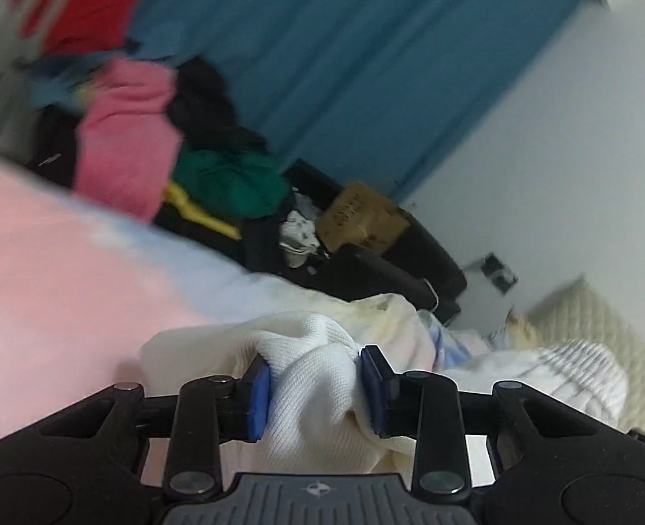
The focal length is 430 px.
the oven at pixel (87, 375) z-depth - not found
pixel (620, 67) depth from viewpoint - 150 cm
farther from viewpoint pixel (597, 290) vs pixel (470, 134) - pixel (470, 134)
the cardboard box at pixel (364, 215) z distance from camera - 171 cm
